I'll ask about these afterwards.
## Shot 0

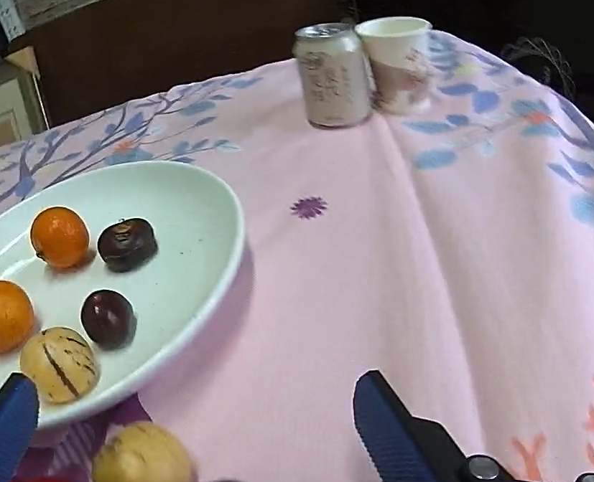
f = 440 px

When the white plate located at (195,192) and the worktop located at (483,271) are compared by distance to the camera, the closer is the worktop.
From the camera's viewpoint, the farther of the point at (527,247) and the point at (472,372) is the point at (527,247).
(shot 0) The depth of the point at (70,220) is eleven inches.
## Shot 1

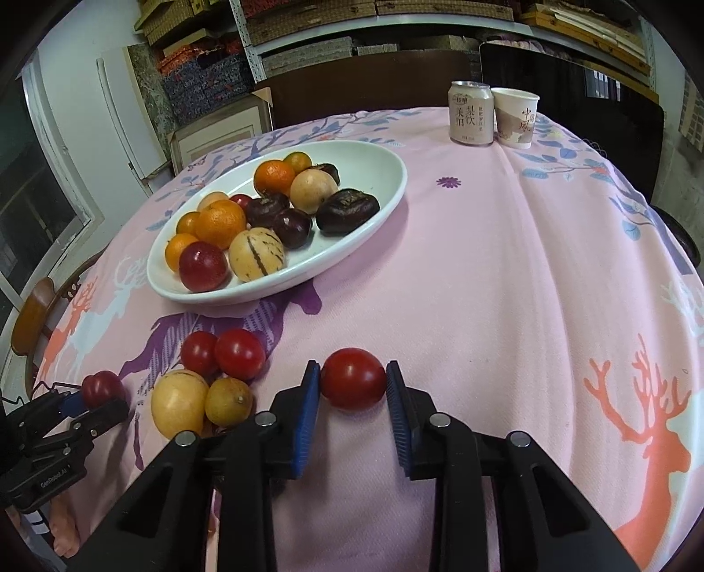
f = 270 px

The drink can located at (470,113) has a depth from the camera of eleven inches.
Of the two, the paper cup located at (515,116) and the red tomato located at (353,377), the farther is the paper cup.
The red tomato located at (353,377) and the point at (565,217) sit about nine inches from each other.
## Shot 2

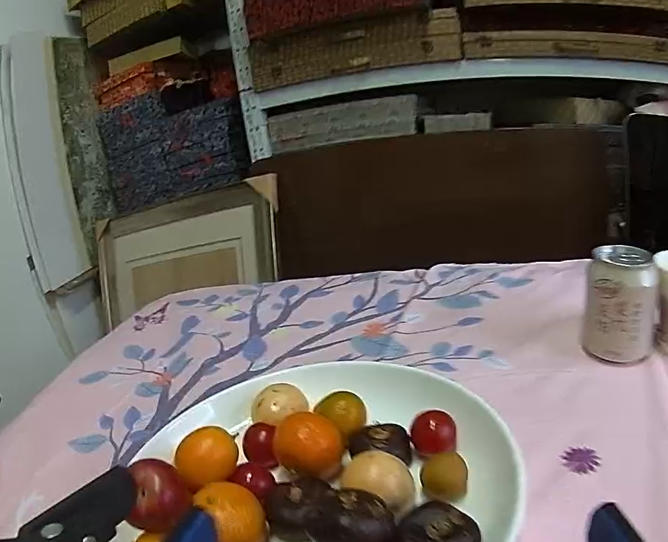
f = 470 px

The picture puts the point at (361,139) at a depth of forty-seven inches.
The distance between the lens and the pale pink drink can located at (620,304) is thirteen inches.
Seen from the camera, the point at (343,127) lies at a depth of forty-seven inches.
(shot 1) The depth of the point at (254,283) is six inches.
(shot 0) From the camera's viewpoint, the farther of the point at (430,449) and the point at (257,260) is the point at (257,260).
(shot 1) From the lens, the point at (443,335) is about six inches away.
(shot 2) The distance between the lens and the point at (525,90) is forty-three inches.
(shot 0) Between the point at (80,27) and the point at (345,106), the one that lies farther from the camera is the point at (80,27).
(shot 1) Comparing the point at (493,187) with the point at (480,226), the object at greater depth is the point at (493,187).
